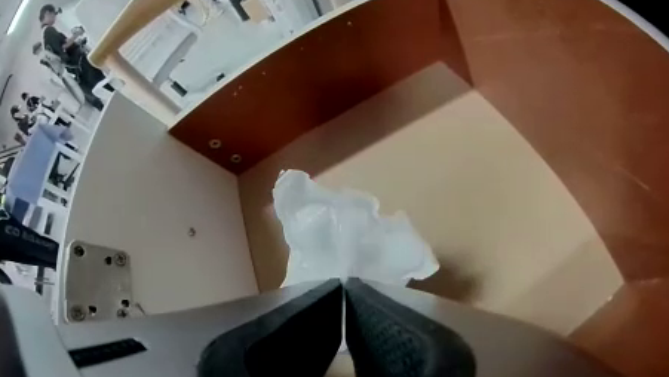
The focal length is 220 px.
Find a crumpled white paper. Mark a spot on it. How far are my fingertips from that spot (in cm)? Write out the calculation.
Where the fingertips would meet: at (330, 275), depth ≈ 10.7 cm
Crumpled white paper: at (349, 229), depth ≈ 12.0 cm
Forward = object depth - fingertip depth = 12.0 - 10.7 = 1.3 cm
Right of the fingertips ≈ 1.0 cm
Down from the fingertips ≈ -2.0 cm
Total distance = √(forward² + right² + down²) = √(1.3² + 1.0² + (-2.0)²) = 2.6 cm
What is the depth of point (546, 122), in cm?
13.1
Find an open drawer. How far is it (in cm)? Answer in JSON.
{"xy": [519, 164], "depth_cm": 15.9}
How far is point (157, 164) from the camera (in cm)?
14.8
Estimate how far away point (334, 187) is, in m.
0.205
